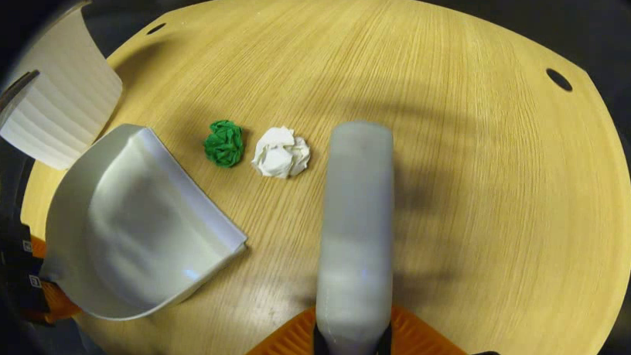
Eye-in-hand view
Q1. Let me know the depth of the desk at x=466, y=166. I need it in centimetres. Round it. Digits only.
A1. 17

Q2. Compute the depth of the spot at x=381, y=344 in camera coordinates. I need it in centimetres. Round it. Digits only.
A2. 9

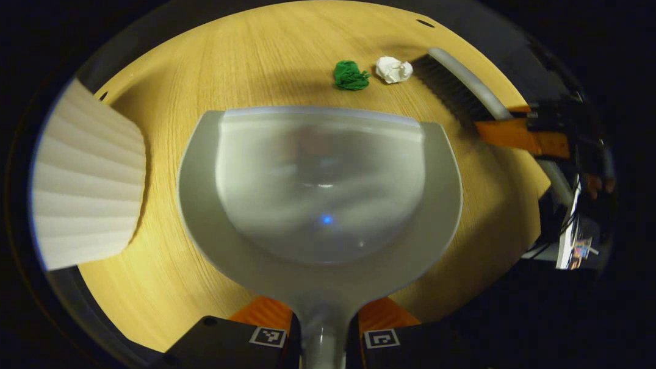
Q3. Let me know the depth of the spot at x=385, y=161. I need it in centimetres. Round it. Digits only.
A3. 17

Q4. Compute the depth of the dustpan at x=320, y=186 in camera coordinates. I need it in centimetres. Round it. Digits only.
A4. 16

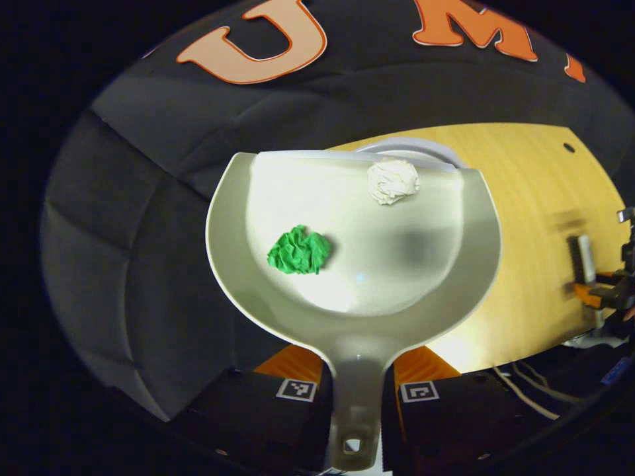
Q5. Let me know the depth of the dustpan at x=353, y=264. I need it in centimetres. Round it. Digits only.
A5. 15

Q6. Compute the depth of the spot at x=499, y=206 in camera coordinates. I need it in centimetres. Round it. Digits only.
A6. 33

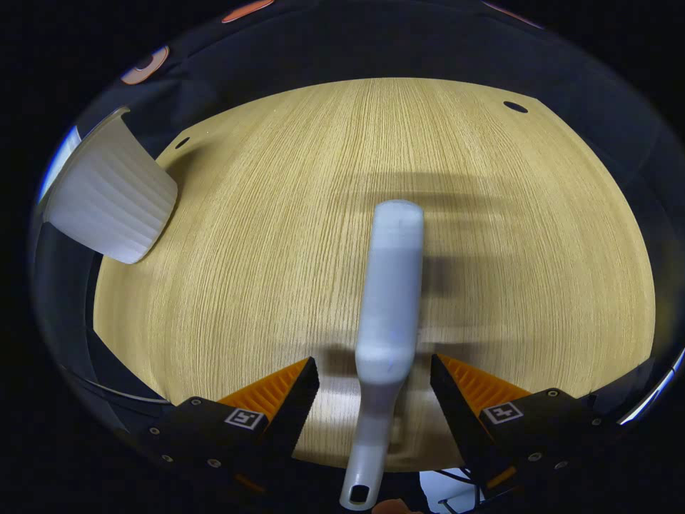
Q7. Let me know the depth of the spot at x=232, y=405. I need it in centimetres. Round it. Digits only.
A7. 8

Q8. Compute the depth of the spot at x=445, y=205 in camera coordinates. I need it in centimetres. Round it. Digits only.
A8. 19

